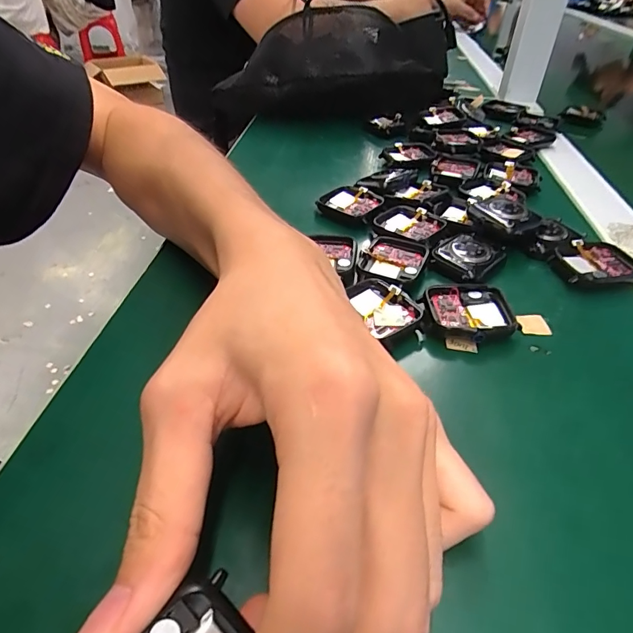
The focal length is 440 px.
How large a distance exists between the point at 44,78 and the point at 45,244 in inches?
62.14

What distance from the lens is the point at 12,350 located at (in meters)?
1.238

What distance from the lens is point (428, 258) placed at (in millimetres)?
265

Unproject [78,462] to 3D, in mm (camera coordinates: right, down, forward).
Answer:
(-93, 57, 171)

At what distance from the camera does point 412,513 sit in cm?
10.9

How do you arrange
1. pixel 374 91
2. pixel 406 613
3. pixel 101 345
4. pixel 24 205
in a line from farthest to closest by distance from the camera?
1. pixel 374 91
2. pixel 24 205
3. pixel 101 345
4. pixel 406 613

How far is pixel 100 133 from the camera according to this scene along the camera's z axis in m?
0.318

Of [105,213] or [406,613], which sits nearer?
[406,613]

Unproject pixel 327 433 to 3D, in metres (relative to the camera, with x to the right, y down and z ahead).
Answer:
(0.002, 0.027, 0.101)

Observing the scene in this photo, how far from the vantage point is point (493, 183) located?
0.340 metres

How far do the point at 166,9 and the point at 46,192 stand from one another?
82.7 cm

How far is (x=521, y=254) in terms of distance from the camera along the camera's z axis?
10.99 inches

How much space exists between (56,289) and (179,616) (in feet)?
5.273

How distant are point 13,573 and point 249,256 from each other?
0.133 m

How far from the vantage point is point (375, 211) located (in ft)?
1.015

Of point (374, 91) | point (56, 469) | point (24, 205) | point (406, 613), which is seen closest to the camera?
point (406, 613)

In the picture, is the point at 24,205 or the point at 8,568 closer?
the point at 8,568

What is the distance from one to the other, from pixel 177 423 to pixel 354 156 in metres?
0.351

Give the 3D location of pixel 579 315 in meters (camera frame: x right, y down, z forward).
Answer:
(0.146, -0.001, 0.241)

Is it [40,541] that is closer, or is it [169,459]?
[169,459]

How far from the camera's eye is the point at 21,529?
152 millimetres

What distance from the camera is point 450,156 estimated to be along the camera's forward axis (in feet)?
1.249

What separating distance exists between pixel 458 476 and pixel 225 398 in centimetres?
8.0
